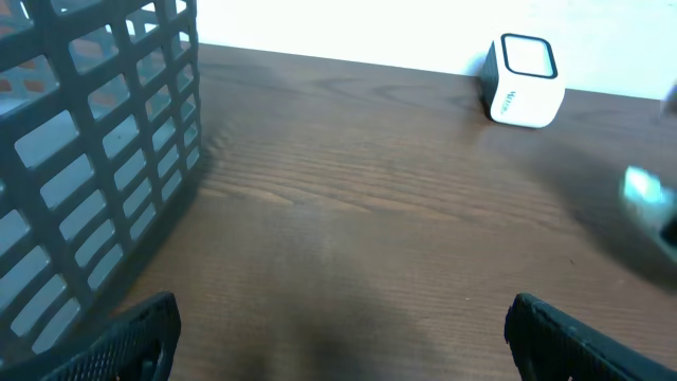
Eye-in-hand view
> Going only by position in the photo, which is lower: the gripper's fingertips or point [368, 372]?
Point [368, 372] is lower in the photo.
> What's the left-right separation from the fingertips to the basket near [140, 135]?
11.4 cm left, approximately.
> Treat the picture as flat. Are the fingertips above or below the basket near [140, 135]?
In the picture, the fingertips are below the basket near [140, 135].
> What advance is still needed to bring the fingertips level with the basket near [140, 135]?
Something like 11.7 cm.
